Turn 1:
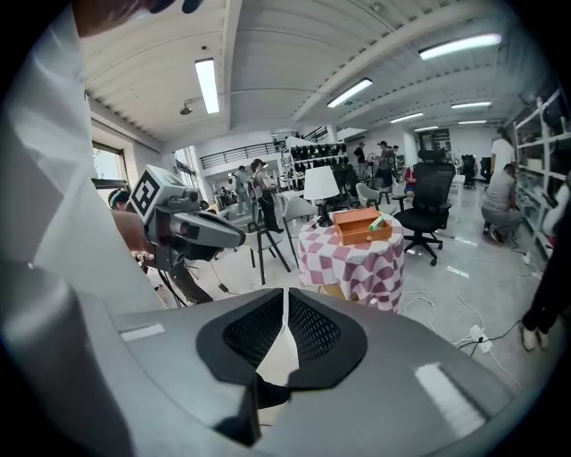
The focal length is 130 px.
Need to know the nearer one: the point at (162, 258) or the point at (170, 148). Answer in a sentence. The point at (162, 258) and the point at (170, 148) differ in depth, and the closer of them is the point at (162, 258).
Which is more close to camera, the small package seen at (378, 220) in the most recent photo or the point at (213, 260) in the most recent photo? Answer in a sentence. Of the small package seen at (378, 220) in the most recent photo and the point at (213, 260) in the most recent photo, the camera is closer to the small package seen at (378, 220) in the most recent photo.
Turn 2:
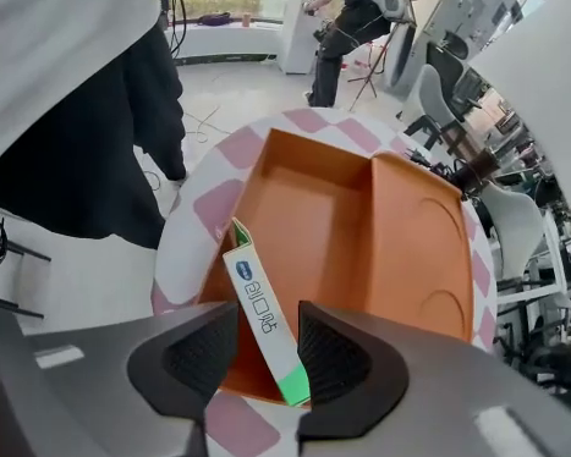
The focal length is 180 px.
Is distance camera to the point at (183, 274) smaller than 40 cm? yes
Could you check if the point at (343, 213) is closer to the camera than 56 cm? yes
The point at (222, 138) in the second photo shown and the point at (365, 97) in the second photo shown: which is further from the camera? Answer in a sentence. Checking the point at (222, 138) in the second photo shown against the point at (365, 97) in the second photo shown, the farther from the camera turns out to be the point at (365, 97) in the second photo shown.
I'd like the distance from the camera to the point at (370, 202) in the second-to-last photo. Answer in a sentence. The distance between the camera and the point at (370, 202) in the second-to-last photo comes out to 153 cm.
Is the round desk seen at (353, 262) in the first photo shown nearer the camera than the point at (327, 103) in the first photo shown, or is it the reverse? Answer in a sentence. Looking at the round desk seen at (353, 262) in the first photo shown and the point at (327, 103) in the first photo shown, the camera sits closer to the round desk seen at (353, 262) in the first photo shown.
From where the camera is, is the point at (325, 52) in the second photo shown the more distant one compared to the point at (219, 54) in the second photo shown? no
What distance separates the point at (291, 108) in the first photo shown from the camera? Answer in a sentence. The z-distance from the camera to the point at (291, 108) in the first photo shown is 286 cm.
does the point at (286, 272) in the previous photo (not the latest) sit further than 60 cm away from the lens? yes
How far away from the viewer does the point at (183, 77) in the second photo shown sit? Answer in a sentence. The camera is separated from the point at (183, 77) in the second photo shown by 137 cm.
